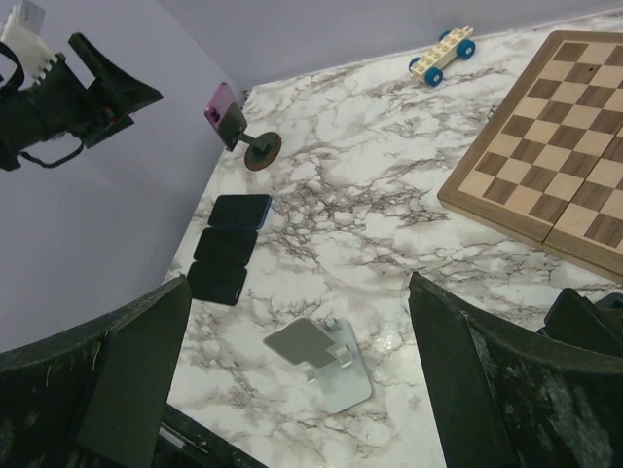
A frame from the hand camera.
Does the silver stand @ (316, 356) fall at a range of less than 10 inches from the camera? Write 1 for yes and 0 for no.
0
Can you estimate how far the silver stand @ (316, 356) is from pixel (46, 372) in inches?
Just about 16.0 inches.
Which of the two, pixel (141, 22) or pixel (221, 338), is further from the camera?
The farther one is pixel (141, 22).
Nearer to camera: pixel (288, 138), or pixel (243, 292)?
Pixel (243, 292), it seems.
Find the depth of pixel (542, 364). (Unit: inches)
Pixel (542, 364) sits about 2.5 inches away.
